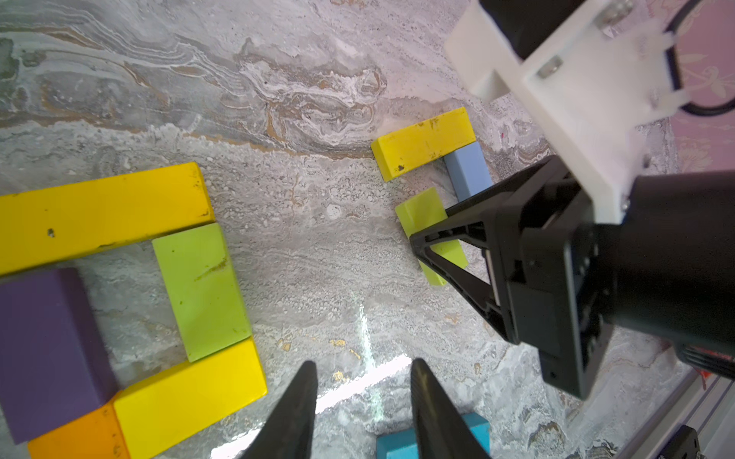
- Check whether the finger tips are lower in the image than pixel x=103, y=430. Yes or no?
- No.
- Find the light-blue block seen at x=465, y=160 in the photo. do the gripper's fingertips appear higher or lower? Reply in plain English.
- In the photo, the gripper's fingertips appear lower than the light-blue block seen at x=465, y=160.
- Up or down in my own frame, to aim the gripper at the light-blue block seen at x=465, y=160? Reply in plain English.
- In gripper coordinates, the vertical direction toward the light-blue block seen at x=465, y=160 is up.
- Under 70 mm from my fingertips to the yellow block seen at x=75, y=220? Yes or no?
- no
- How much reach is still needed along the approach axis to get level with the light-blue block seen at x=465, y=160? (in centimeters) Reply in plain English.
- Ignoring sideways offset, the light-blue block seen at x=465, y=160 is ahead of the fingertips along the approach axis by 14.7 cm.
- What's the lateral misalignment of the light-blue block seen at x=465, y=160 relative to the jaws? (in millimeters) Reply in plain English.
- In the left-right direction, the light-blue block seen at x=465, y=160 is displaced from the claw by 82 mm right.
